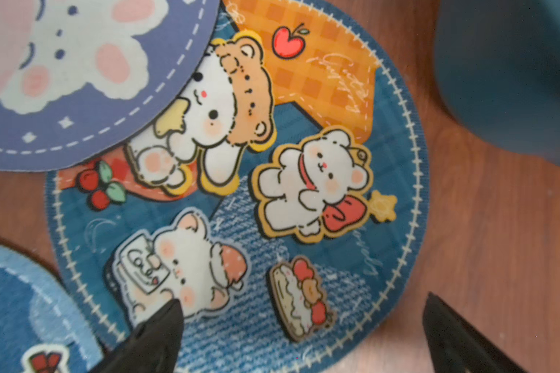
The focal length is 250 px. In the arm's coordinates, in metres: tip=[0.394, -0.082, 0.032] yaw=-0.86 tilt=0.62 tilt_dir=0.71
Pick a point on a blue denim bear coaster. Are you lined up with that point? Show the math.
Blue denim bear coaster: at (238, 175)
Where the gripper would land if lowered vertically: (306, 290)
Gap right in the picture ≈ -0.031 m
Gap up in the picture ≈ 0.048 m
Picture right, in the arm's axes = (cos(yaw), sin(yaw)) = (cos(-0.86), sin(-0.86)) = (0.652, -0.758)
Picture up, in the arm's axes = (-sin(yaw), cos(yaw)) = (0.758, 0.652)
Move = gap right × picture right + gap up × picture up = -0.031 × (0.652, -0.758) + 0.048 × (0.758, 0.652) = (0.016, 0.055) m
Target = tip + move = (0.394, -0.082) + (0.016, 0.055) = (0.410, -0.027) m
Length of the move = √(0.016² + 0.055²) = 0.057 m
Lined up (within 0.02 m)? 0.057 ≥ 0.02, so no
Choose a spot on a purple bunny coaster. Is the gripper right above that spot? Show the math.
Purple bunny coaster: at (87, 35)
Where the gripper would land if lowered vertically: (306, 290)
Gap right in the picture ≈ -0.109 m
Gap up in the picture ≈ 0.114 m
Picture right, in the arm's axes = (cos(yaw), sin(yaw)) = (cos(-0.86), sin(-0.86)) = (0.652, -0.758)
Picture up, in the arm's axes = (-sin(yaw), cos(yaw)) = (0.758, 0.652)
Move = gap right × picture right + gap up × picture up = -0.109 × (0.652, -0.758) + 0.114 × (0.758, 0.652) = (0.015, 0.157) m
Target = tip + move = (0.394, -0.082) + (0.015, 0.157) = (0.409, 0.075) m
Length of the move = √(0.015² + 0.157²) = 0.158 m
Lined up (within 0.02 m)? 0.158 ≥ 0.02, so no
